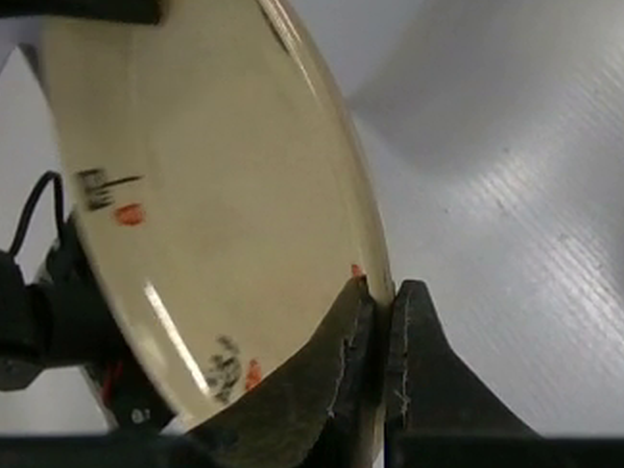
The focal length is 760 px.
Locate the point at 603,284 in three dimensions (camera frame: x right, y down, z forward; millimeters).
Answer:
(138, 24, 344)

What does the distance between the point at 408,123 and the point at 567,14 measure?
109mm

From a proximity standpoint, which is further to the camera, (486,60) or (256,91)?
(486,60)

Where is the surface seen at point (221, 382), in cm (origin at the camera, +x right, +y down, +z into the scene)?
(-2.5, 4.3, 22.5)

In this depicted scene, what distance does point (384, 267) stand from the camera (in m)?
0.134

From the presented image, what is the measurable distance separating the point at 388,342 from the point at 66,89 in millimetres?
152

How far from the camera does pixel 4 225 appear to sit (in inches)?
28.92

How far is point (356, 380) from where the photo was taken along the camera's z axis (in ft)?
0.312

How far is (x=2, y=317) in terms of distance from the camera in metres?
0.509

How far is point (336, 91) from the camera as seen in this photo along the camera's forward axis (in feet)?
0.430

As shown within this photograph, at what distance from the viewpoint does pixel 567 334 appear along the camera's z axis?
356 mm

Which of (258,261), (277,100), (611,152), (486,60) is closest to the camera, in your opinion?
(277,100)

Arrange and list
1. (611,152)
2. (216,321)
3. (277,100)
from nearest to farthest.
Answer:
(277,100) < (216,321) < (611,152)

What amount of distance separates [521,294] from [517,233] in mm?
31

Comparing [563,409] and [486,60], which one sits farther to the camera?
[486,60]

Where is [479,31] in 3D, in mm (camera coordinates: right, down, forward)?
(90, -109, 395)

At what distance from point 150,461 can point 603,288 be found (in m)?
0.342

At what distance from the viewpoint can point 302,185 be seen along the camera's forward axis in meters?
0.168

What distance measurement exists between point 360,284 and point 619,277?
246 mm

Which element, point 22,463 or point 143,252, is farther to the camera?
point 143,252

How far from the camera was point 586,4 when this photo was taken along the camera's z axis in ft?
1.159

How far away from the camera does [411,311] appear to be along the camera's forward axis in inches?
4.71
